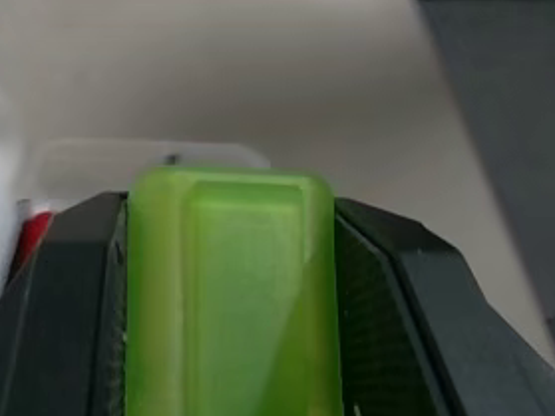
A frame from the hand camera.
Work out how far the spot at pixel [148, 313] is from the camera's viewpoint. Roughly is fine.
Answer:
Roughly 9 cm from the viewpoint.
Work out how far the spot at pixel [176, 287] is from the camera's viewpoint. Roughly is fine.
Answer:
Roughly 9 cm from the viewpoint.
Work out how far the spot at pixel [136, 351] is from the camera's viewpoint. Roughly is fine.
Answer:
Roughly 8 cm from the viewpoint.
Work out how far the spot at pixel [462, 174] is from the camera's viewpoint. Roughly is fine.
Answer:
Roughly 30 cm from the viewpoint.
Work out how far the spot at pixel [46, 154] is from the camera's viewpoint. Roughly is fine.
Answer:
Roughly 28 cm from the viewpoint.
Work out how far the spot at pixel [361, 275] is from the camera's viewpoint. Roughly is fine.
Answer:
Roughly 8 cm from the viewpoint.
